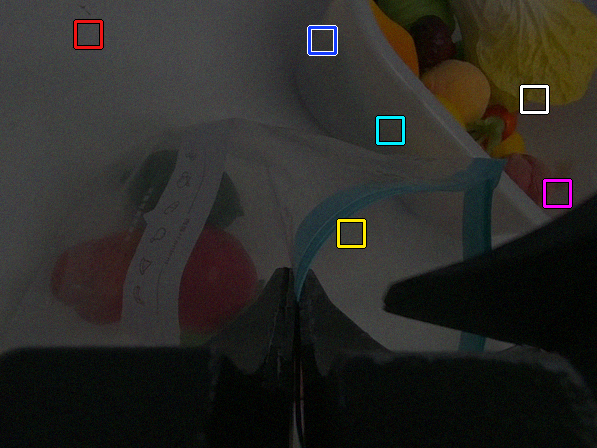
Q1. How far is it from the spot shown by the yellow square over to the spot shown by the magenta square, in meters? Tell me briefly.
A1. Best guess: 0.220 m.

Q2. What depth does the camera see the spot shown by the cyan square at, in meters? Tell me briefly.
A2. 0.361 m from the camera.

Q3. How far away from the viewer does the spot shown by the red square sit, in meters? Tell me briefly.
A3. The depth is 0.352 m.

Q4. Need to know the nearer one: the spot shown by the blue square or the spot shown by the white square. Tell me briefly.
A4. The spot shown by the blue square is closer.

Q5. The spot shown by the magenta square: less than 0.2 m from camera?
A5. no

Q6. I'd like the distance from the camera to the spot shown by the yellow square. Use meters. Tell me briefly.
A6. 0.410 m from the camera.

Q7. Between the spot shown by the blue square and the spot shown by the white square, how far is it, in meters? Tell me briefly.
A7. That's roughly 0.228 m.

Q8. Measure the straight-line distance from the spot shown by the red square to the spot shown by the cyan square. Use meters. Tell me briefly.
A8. The distance is about 0.276 m.

